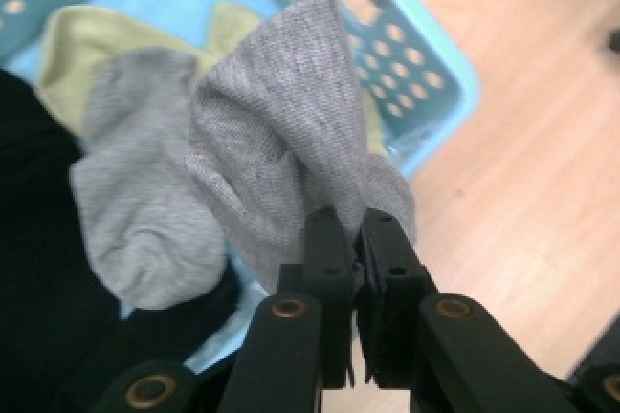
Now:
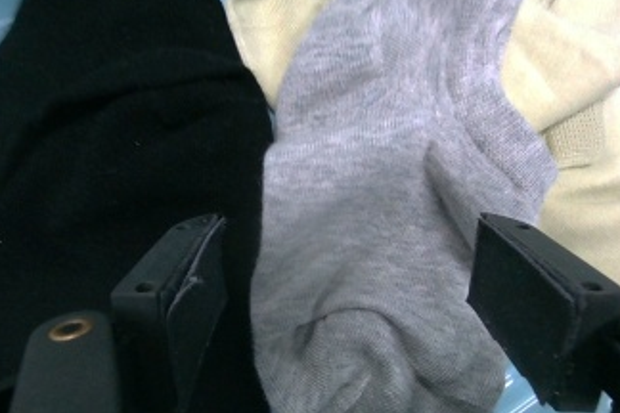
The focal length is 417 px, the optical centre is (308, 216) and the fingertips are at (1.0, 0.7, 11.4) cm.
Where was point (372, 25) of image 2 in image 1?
[119, 87]
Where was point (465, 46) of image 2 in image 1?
[171, 87]
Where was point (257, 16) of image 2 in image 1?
[60, 91]
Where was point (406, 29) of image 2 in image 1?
[140, 84]
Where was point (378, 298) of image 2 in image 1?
[150, 224]
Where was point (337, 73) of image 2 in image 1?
[108, 116]
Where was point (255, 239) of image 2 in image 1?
[75, 210]
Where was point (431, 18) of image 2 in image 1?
[154, 74]
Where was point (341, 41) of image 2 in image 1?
[104, 99]
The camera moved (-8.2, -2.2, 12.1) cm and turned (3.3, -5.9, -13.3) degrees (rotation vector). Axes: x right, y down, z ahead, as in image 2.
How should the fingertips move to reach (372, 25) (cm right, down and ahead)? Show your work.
Match in image 1: (119, 87)
Lens distortion: small
Without the rotation = (119, 87) rotated by (-3.3, 5.9, 13.3) degrees = (201, 84)
Disparity in x = 201 - 372 = -171 px
Pixels from centre = 201 - 308 = -107 px
Depth = (focal length × move right - pixels from centre × move ahead) / disparity = (417 × (-8.2) - (-107) × 12.1) / (-171) = (-3419.4 - (-1294.7)) / (-171) = -2124.7 / (-171) = 12.4 cm
Right of the camera = (x - centre x) × depth / focal length = (372 - 308) × 12.4 / 417 = 1.9 cm
Down from the camera = (y - centre y) × depth / focal length = (25 - 216) × 12.4 / 417 = -5.7 cm
From the fingertips = (right, down, depth) - fingertips = (1.9, -5.7, 12.4) - (1.0, 0.7, 11.4) = (0.9, -6.4, 1.0) cm
If I closed now, would that point be between the fingertips? no
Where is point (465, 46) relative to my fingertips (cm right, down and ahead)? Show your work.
Match in image 1: (171, 87)
Lens distortion: small
Without the rotation = (171, 87) rotated by (-3.3, 5.9, 13.3) degrees = (248, 94)
Disparity in x = 248 - 465 = -217 px
Pixels from centre = 248 - 308 = -60 px
Depth = (focal length × move right - pixels from centre × move ahead) / disparity = (417 × (-8.2) - (-60) × 12.1) / (-217) = (-3419.4 - (-726)) / (-217) = -2693.4 / (-217) = 12.4 cm
Right of the camera = (x - centre x) × depth / focal length = (465 - 308) × 12.4 / 417 = 4.7 cm
Down from the camera = (y - centre y) × depth / focal length = (46 - 216) × 12.4 / 417 = -5.1 cm
From the fingertips = (right, down, depth) - fingertips = (4.7, -5.1, 12.4) - (1.0, 0.7, 11.4) = (3.7, -5.8, 1.0) cm
If I closed now, would that point be between the fingertips? no
